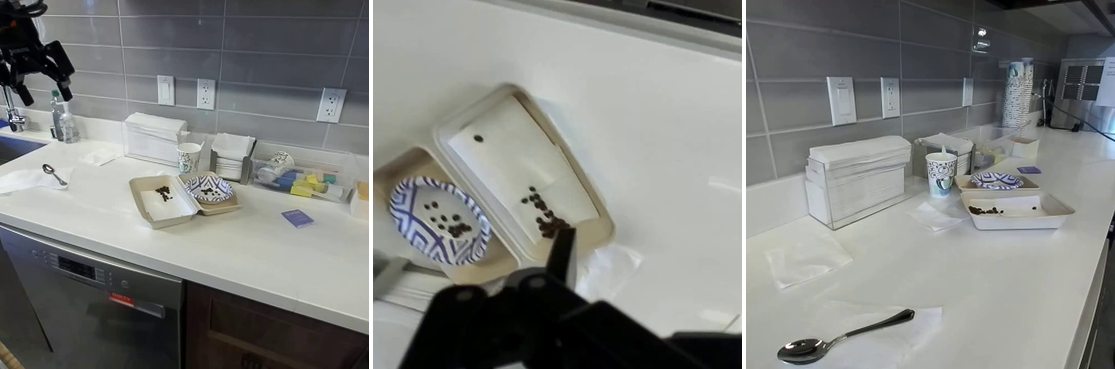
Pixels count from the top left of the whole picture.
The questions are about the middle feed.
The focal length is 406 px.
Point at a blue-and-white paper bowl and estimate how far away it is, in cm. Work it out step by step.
Location: (422, 228)
Edge pixels: (394, 189), (486, 251)
Apparent size = √((486 - 394)² + (251 - 189)²) = 111 px
Real size ≈ 14.5 cm
Distance from the camera = focal length · real size / apparent size = 406 · 14.5 / 111 = 53.0 cm
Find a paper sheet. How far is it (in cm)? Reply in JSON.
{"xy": [511, 146], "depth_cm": 52.1}
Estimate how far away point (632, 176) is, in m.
0.53
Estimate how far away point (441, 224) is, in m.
0.56
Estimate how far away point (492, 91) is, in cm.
47.0
